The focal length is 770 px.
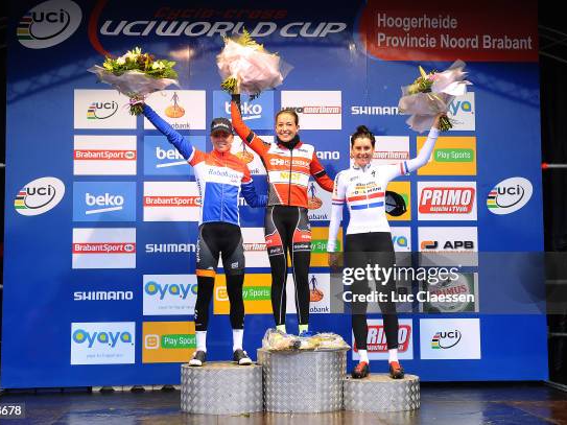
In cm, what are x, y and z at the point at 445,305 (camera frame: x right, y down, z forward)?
(143, 82, 678)

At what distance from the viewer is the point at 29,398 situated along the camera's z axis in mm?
6201

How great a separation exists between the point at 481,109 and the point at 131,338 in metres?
3.75

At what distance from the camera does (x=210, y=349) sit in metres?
6.60

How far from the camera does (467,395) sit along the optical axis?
20.4ft

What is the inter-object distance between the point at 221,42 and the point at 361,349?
3037mm

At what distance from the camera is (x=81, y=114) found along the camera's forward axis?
264 inches

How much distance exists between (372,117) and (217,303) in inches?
84.6

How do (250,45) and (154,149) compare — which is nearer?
(250,45)

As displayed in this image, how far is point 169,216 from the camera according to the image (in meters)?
6.69

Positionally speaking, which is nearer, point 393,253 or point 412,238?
point 393,253

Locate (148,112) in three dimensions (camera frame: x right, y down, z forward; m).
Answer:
(-1.00, -0.74, 5.66)

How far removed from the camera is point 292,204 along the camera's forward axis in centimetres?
579

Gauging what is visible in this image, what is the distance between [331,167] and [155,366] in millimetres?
2311

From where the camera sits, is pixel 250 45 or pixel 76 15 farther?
pixel 76 15

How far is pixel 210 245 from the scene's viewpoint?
18.3 feet

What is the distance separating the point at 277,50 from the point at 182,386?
3.18 metres

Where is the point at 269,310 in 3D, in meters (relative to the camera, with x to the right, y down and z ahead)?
(-0.12, 0.85, 6.66)

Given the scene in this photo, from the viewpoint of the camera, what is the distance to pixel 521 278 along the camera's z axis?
6950mm

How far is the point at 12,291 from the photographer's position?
21.4 feet

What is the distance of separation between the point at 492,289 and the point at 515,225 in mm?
618
